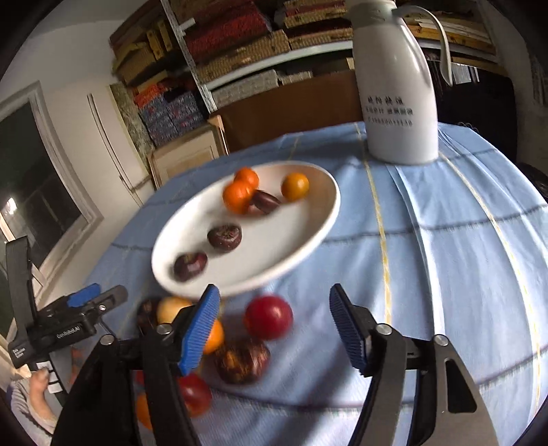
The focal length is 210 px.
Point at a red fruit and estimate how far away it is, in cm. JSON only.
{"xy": [268, 317], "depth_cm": 14.4}
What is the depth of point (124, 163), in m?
1.13
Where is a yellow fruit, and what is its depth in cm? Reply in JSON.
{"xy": [171, 306], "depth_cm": 17.8}
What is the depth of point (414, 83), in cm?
19.5
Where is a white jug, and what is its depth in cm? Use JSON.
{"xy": [397, 96], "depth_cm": 21.9}
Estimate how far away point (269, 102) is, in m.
0.98
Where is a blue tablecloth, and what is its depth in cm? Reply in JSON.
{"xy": [445, 257], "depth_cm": 15.1}
